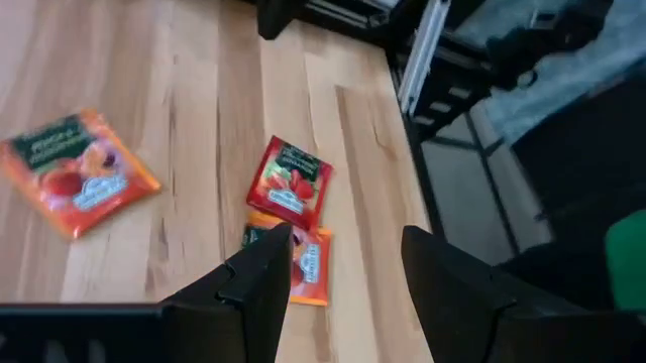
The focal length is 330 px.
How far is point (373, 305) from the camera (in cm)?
28.9
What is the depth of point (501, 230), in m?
1.78
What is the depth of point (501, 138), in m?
2.17
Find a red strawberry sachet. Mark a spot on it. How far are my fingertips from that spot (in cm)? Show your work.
Where the fingertips would meet: at (355, 241), depth ≈ 11.0 cm
Red strawberry sachet: at (286, 195), depth ≈ 28.6 cm
Forward = object depth − fingertip depth = 28.6 − 11.0 = 17.6 cm
Right of the fingertips ≈ -4.4 cm
Down from the fingertips ≈ -1.0 cm
Distance = √(forward² + right² + down²) = √(17.6² + (-4.4)² + (-1.0)²) = 18.2 cm
